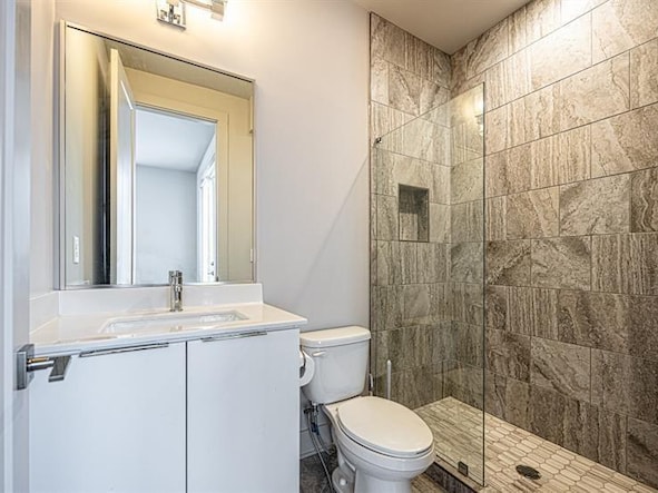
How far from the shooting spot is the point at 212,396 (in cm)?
113

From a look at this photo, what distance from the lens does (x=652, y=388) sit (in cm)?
159

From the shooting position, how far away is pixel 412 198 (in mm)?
2140

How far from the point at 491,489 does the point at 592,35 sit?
2.41m

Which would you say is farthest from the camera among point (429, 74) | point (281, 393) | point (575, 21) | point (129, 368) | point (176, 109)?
point (429, 74)

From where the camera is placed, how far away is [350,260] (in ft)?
6.74

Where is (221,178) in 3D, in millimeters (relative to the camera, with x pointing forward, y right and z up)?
(1664, -558, 349)

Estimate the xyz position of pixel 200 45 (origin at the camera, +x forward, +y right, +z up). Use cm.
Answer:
(159, -63, 99)

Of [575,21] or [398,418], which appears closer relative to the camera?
[398,418]

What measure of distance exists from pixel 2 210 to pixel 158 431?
2.78 feet

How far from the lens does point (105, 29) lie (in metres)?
1.39

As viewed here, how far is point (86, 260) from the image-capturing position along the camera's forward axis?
4.44 ft

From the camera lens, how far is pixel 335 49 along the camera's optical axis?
2.01 metres

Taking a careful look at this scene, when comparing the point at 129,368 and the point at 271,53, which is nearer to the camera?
the point at 129,368

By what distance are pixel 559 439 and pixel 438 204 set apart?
5.04 feet

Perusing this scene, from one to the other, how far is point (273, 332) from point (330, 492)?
0.95m

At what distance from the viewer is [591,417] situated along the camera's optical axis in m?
1.79

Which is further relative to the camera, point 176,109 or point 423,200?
point 423,200

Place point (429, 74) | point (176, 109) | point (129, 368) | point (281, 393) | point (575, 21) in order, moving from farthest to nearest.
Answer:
point (429, 74) → point (575, 21) → point (176, 109) → point (281, 393) → point (129, 368)

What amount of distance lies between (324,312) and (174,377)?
3.28 feet

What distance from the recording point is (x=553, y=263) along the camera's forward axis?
6.51ft

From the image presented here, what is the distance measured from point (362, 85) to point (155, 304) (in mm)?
1775

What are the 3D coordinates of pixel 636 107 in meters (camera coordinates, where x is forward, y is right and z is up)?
(1.67, 1.53, 0.69)
